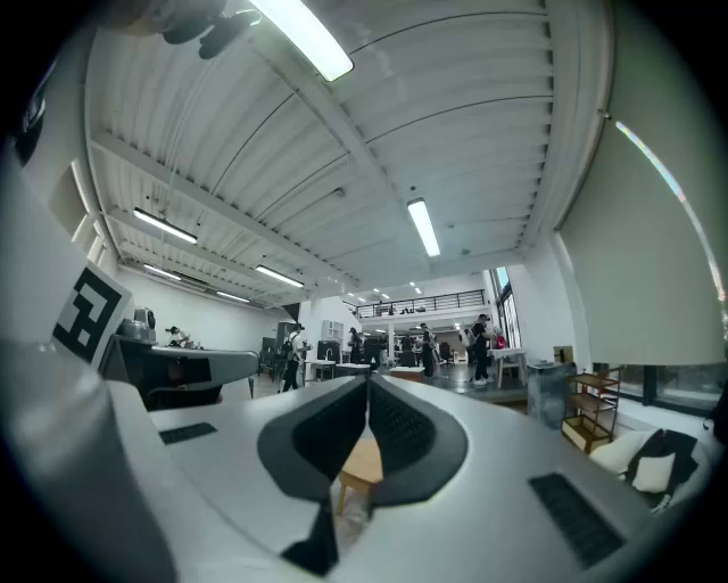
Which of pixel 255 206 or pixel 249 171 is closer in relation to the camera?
pixel 249 171

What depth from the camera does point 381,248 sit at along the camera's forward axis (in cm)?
302.6

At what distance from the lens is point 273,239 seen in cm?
250.7

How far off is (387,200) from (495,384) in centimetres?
395.9

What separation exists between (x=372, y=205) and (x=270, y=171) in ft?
4.153

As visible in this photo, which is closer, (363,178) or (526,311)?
(363,178)

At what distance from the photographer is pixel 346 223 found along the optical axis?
239.6 cm

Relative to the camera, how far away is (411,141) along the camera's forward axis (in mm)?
1254

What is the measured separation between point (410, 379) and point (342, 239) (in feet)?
9.017

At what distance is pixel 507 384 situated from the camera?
2655 millimetres

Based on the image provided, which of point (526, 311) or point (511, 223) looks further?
point (526, 311)

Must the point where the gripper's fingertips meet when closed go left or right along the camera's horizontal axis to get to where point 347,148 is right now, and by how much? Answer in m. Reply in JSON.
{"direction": "left", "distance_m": 0.177}

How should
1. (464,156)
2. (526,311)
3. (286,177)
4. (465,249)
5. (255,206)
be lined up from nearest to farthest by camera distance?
(464,156)
(286,177)
(255,206)
(465,249)
(526,311)

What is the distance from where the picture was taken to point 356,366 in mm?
3727

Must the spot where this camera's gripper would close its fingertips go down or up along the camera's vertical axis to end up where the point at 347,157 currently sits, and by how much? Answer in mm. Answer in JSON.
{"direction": "up", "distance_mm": 1371}

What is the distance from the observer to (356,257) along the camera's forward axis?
10.982 ft

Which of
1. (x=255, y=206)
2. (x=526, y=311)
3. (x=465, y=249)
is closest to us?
(x=255, y=206)

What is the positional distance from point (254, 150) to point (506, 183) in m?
2.776

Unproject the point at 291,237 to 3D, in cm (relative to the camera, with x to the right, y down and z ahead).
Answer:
(-125.7, -91.7, 266.7)

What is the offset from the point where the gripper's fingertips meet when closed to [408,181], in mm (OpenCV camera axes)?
(473, -1287, 1591)

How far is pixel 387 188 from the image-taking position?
5.450 ft

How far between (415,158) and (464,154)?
0.498 m

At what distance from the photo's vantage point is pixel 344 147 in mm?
1320

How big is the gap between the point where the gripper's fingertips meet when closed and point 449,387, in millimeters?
4063

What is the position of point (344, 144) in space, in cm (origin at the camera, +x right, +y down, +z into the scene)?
(-21.2, -136.6, 128.9)

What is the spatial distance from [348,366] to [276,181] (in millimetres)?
3668

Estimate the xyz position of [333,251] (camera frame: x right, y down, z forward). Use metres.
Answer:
(-0.616, -0.765, 3.107)
